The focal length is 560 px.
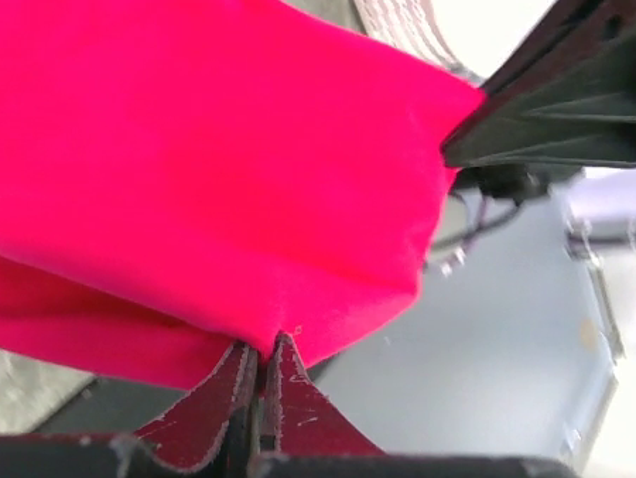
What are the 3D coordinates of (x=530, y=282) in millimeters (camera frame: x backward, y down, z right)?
(-688, 54, 260)

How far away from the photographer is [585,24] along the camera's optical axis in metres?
0.189

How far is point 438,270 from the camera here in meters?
0.546

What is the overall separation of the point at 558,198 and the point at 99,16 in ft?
2.094

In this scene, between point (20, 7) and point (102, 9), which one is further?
point (102, 9)

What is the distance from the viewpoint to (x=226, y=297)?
152mm

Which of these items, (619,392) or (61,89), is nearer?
(61,89)

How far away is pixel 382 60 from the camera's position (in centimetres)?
23.4

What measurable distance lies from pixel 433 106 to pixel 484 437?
471mm

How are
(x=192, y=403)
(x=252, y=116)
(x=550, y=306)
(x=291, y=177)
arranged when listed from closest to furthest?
(x=192, y=403) → (x=291, y=177) → (x=252, y=116) → (x=550, y=306)

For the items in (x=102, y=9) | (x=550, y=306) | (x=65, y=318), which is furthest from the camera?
(x=550, y=306)

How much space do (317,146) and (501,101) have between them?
0.071m

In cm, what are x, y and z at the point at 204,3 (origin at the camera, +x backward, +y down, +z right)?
(-30.3, -12.6, -6.2)

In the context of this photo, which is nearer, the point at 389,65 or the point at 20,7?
the point at 389,65

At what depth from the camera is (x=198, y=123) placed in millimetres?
251

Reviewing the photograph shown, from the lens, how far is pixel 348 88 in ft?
0.775

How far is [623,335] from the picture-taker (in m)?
0.872

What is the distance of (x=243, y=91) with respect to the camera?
0.849 ft

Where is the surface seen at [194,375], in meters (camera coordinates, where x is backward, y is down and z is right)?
(-0.159, 0.040, -0.036)

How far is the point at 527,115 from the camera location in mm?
213

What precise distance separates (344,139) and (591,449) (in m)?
0.789

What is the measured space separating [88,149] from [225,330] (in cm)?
13.6

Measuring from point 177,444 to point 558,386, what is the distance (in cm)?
76.1
